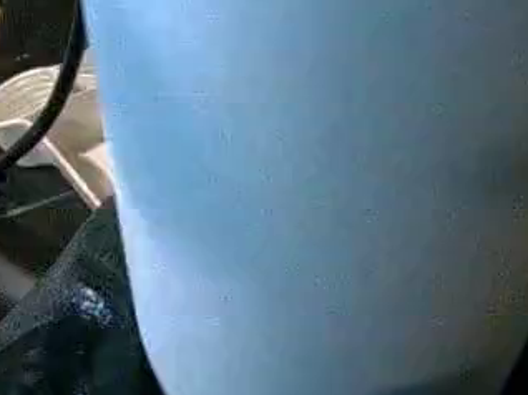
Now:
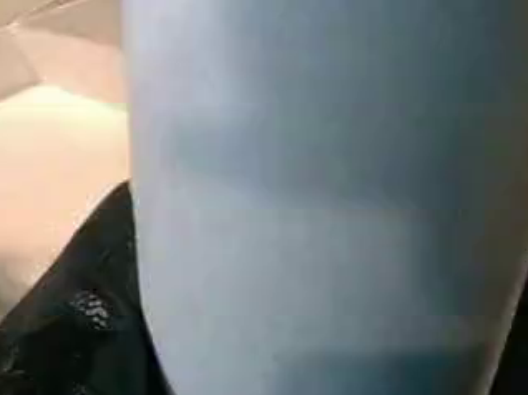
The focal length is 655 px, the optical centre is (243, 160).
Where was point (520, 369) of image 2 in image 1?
on the gripper
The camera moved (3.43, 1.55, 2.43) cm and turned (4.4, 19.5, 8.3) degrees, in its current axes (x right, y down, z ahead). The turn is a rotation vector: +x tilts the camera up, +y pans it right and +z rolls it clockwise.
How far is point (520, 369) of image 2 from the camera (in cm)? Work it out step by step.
Same point in image 1: it moves with the camera, so can't triangulate
Depth by eye ≈ 6.8 cm
